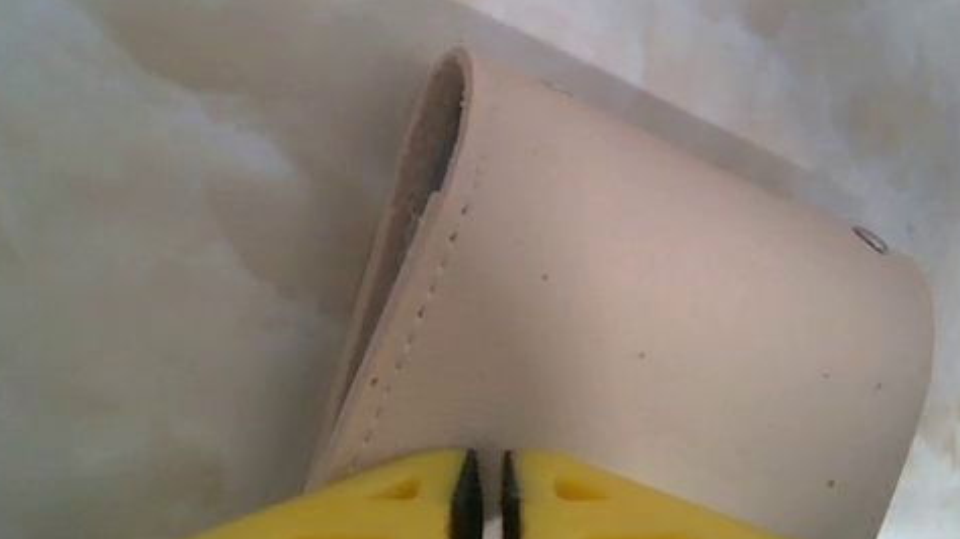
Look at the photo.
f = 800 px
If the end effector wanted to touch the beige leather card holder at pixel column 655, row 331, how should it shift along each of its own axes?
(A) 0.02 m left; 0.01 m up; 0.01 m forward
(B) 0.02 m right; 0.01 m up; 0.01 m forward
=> (B) 0.02 m right; 0.01 m up; 0.01 m forward
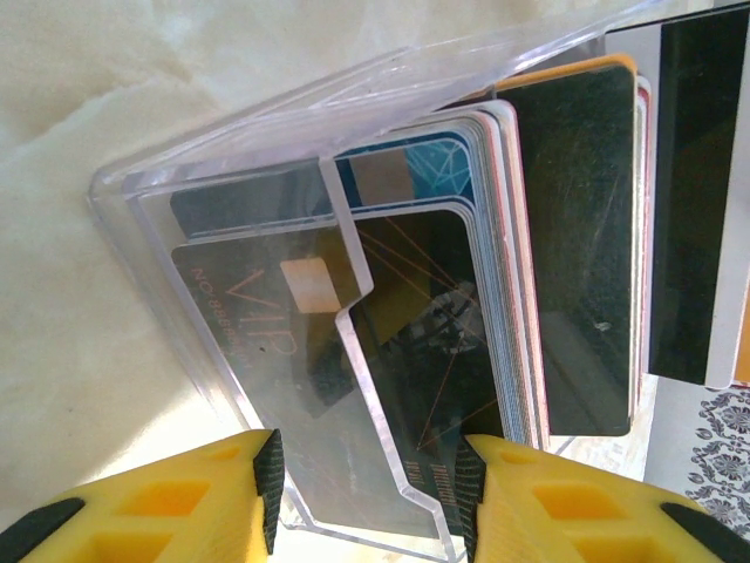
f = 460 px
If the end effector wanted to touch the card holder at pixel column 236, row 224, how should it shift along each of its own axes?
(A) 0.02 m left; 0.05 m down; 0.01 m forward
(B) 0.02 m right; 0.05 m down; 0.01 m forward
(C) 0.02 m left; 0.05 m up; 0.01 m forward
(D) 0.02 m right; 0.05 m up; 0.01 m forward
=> (C) 0.02 m left; 0.05 m up; 0.01 m forward
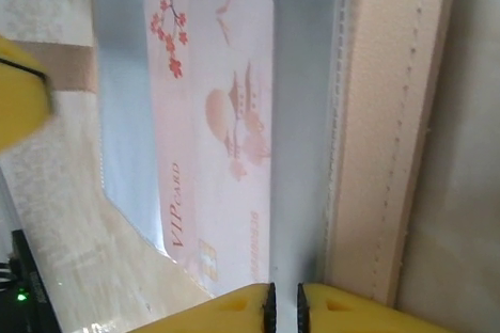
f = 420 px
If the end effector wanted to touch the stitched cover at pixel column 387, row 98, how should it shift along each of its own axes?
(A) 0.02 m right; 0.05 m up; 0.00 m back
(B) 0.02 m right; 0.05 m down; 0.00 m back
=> (A) 0.02 m right; 0.05 m up; 0.00 m back
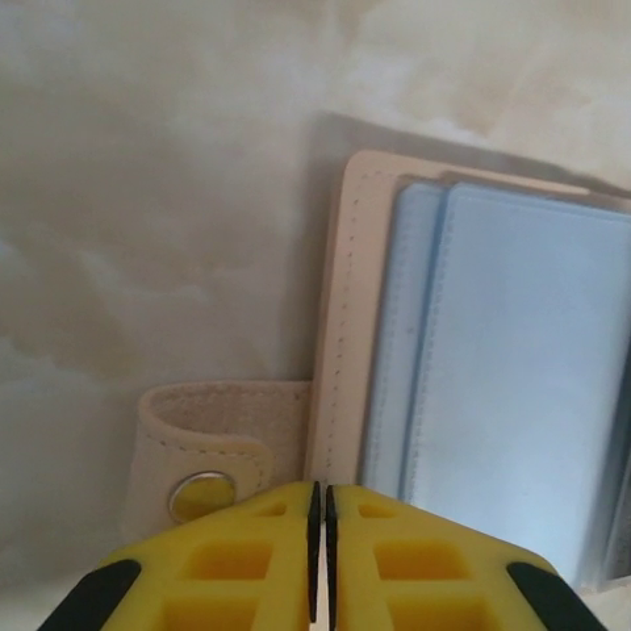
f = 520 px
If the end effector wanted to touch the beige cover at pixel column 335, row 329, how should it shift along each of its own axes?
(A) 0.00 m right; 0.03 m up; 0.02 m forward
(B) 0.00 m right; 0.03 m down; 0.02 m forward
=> (A) 0.00 m right; 0.03 m up; 0.02 m forward
